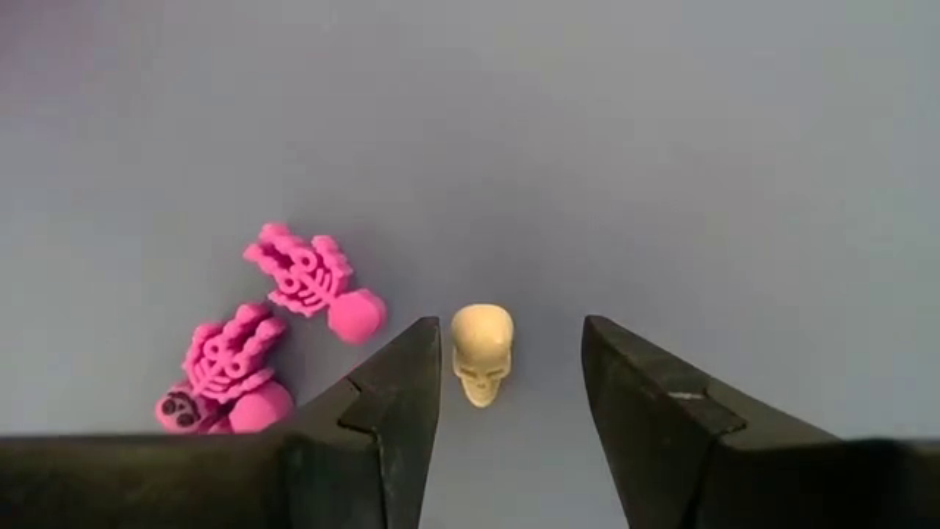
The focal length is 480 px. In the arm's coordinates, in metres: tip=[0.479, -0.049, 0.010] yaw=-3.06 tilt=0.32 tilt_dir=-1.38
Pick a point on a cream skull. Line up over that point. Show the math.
Cream skull: pixel (481, 350)
Going straight down, the gripper lands at: (512, 344)
Offset right in the image ≈ -0.007 m
Offset up in the image ≈ -0.001 m
Image right, in the arm's axes = (cos(yaw), sin(yaw)) = (cos(-3.06), sin(-3.06)) = (-0.997, -0.082)
Image up, in the arm's axes = (-sin(yaw), cos(yaw)) = (0.082, -0.997)
Move = offset right * image right + offset up * image up = -0.007 * (-0.997, -0.082) + (-0.001) * (0.082, -0.997) = (0.007, 0.002) m
Target = tip + move = (0.479, -0.049) + (0.007, 0.002) = (0.486, -0.047) m
Length of the move = sqrt(0.007^2 + 0.002^2) = 0.007 m
Lined up already (within 0.02 m)? 0.007 < 0.02, so yes
